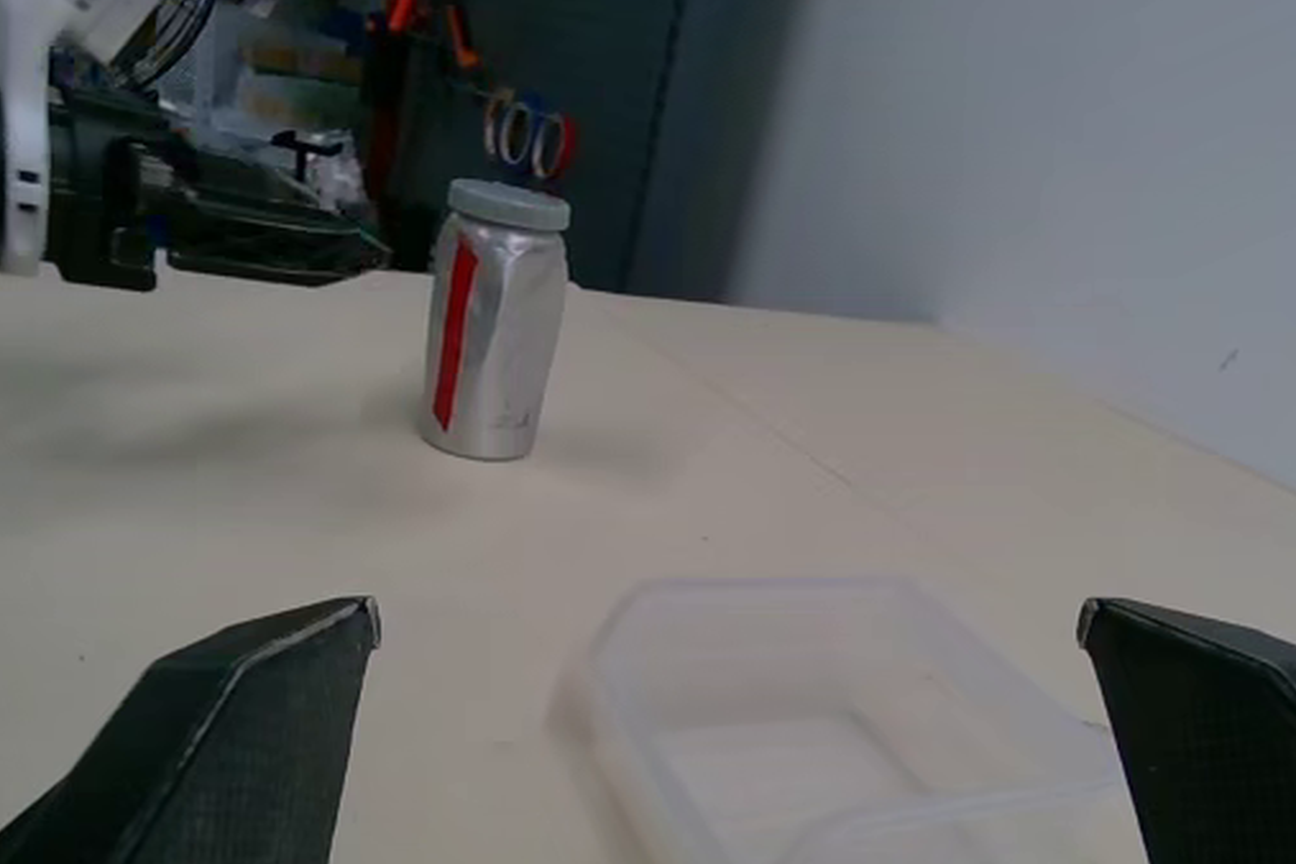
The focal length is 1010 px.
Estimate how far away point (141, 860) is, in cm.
5.8
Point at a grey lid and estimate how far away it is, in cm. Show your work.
Location: (486, 200)
Opposite edges: (451, 194), (569, 217)
Apparent size = √((569 - 451)² + (217 - 194)²) = 120 px
Real size ≈ 4.8 cm
Depth = focal length · real size / apparent size = 1010 · 4.8 / 120 = 40.4 cm
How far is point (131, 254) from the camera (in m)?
0.327
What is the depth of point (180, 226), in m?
0.326
